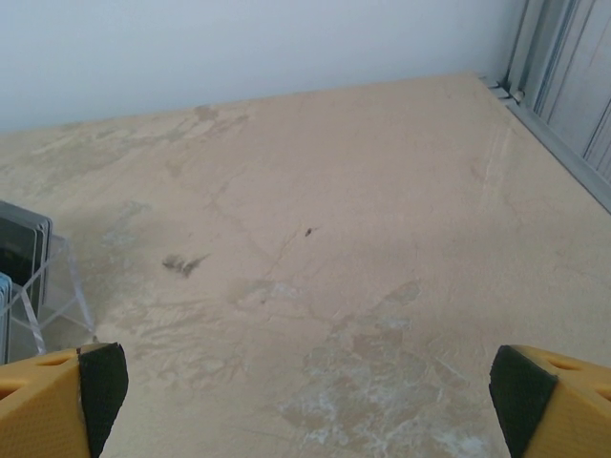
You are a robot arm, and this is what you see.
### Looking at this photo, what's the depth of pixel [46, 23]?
44.5 centimeters

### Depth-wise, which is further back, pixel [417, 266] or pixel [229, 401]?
pixel [417, 266]

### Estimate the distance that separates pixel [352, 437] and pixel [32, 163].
43.8 centimeters

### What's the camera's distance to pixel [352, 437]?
18.5 centimeters

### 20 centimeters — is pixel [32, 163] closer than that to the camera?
no

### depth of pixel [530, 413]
7.9 centimeters

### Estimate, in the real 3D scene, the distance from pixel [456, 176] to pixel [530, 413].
27.0 centimeters

